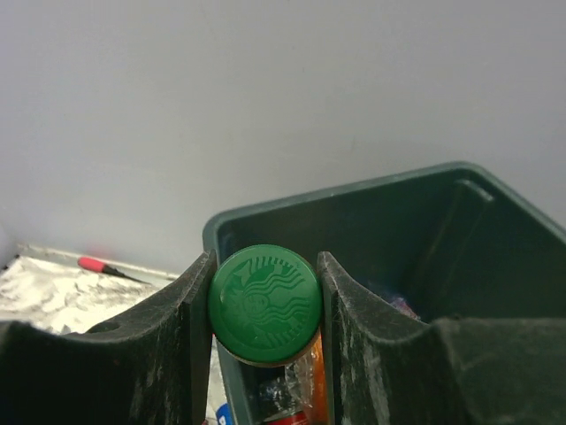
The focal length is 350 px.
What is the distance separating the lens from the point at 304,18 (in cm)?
30.5

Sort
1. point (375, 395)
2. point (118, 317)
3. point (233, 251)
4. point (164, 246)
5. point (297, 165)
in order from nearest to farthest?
point (375, 395)
point (118, 317)
point (233, 251)
point (297, 165)
point (164, 246)

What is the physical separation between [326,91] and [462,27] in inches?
5.00

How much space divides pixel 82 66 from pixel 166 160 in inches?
5.58

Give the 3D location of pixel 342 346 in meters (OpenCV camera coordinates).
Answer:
(0.015, 0.036, 0.094)

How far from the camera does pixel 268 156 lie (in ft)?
1.38

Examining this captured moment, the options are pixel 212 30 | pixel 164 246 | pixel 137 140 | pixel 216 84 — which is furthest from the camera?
pixel 164 246

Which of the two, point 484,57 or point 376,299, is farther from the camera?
point 484,57

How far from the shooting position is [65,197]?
1.911 feet

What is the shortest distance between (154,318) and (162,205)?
48.4 centimetres

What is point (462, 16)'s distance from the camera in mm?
276

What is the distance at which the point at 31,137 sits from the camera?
50.0 cm

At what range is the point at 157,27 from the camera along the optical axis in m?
0.34

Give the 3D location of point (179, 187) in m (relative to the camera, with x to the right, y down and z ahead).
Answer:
(-0.153, -0.040, 0.498)

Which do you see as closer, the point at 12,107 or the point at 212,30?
the point at 212,30

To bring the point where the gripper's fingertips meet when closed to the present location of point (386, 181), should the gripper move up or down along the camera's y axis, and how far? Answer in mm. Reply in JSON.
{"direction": "up", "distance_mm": 49}

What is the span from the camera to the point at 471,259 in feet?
1.15

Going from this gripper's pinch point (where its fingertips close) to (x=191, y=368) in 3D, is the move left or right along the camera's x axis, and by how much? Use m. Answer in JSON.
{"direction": "left", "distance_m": 0.020}

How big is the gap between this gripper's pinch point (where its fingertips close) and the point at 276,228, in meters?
0.14

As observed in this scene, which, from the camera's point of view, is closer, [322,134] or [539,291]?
[539,291]

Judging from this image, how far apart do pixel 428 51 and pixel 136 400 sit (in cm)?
33.1

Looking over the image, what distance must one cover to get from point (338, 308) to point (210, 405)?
1.559 ft

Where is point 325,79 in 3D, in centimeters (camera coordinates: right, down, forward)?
(3.8, -13.3, 33.9)

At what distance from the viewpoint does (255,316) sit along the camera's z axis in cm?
11.3

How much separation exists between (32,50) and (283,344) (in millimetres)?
471

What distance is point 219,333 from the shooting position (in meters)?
0.11

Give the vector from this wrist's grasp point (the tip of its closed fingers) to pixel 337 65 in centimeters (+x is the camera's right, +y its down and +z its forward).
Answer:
(5.5, -16.1, 17.8)
